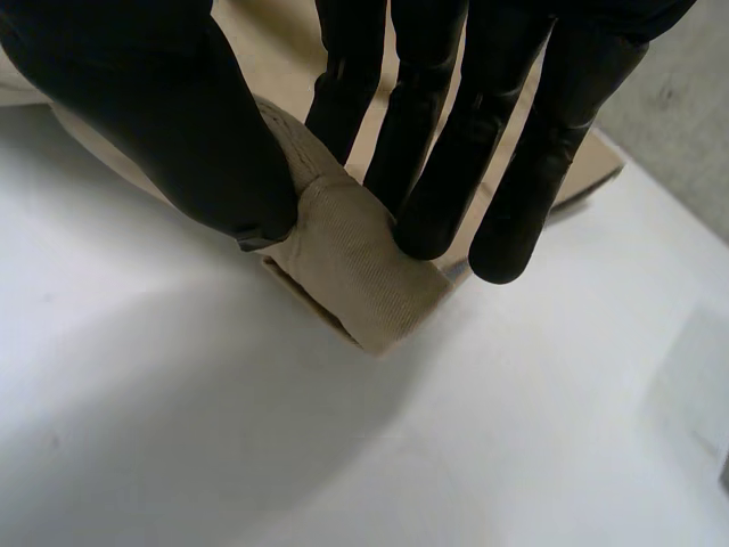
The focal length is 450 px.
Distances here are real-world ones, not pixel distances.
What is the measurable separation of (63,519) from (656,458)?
25.1 centimetres

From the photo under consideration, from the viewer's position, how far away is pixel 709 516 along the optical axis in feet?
0.702

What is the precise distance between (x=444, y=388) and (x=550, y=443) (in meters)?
0.056

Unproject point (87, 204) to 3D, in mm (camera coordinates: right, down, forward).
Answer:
(-102, -24, 165)

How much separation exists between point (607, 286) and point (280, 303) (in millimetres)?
243

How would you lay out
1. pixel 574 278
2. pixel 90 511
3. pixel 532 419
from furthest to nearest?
1. pixel 574 278
2. pixel 532 419
3. pixel 90 511

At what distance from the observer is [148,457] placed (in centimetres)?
12.5

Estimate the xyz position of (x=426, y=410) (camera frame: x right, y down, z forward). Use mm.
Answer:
(26, 56, 178)

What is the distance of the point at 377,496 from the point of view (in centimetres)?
14.8

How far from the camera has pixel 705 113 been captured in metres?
0.506

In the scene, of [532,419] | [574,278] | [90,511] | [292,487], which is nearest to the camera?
[90,511]

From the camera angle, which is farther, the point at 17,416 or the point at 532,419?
the point at 532,419

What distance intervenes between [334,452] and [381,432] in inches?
0.82

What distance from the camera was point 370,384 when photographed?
0.570 feet

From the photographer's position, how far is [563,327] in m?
0.255

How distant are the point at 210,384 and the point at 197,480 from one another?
1.15 inches

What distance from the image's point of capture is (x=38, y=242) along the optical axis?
5.84 inches

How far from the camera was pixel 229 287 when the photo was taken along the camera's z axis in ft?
0.563

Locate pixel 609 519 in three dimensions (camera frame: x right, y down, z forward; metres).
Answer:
(0.105, 0.105, 0.186)

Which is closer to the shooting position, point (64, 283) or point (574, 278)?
point (64, 283)

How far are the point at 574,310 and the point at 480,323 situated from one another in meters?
0.084

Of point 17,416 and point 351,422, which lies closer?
point 17,416

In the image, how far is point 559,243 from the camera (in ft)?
1.041
